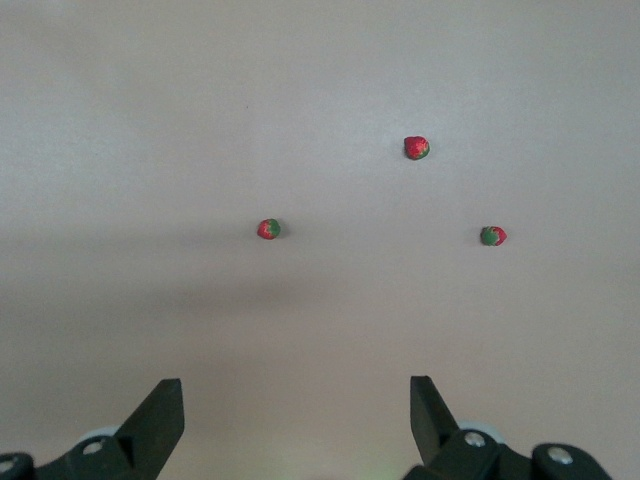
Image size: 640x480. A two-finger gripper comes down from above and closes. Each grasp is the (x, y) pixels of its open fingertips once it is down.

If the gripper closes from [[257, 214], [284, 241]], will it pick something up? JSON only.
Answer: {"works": true}

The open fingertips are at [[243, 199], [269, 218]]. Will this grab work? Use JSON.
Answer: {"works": false, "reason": "finger_hits_object"}

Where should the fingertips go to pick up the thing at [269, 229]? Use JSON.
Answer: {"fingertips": [[258, 216], [281, 240]]}

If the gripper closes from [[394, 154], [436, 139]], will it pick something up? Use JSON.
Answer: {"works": true}

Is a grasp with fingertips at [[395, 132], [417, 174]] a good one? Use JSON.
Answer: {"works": false, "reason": "slips"}

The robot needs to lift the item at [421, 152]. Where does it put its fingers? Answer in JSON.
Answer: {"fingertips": [[412, 130], [420, 165]]}

